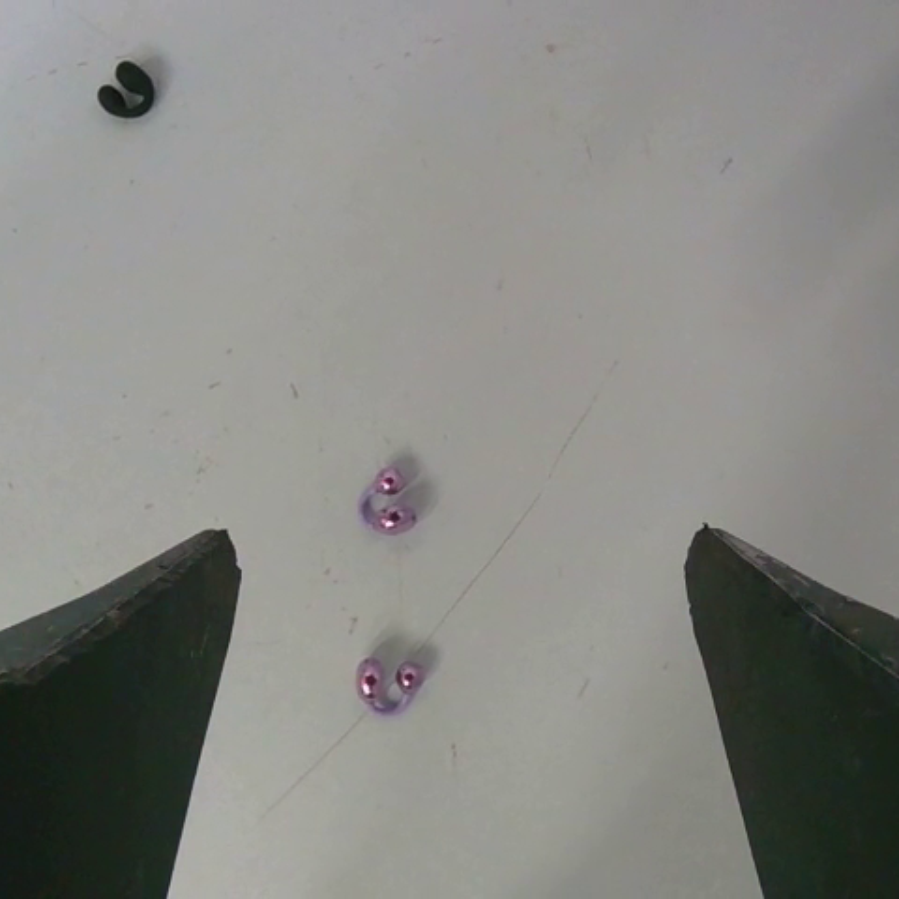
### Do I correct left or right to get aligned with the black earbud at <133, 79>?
Left for the black earbud at <133, 79>.

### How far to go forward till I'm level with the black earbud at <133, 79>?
Roughly 11.9 inches ahead of the tips.

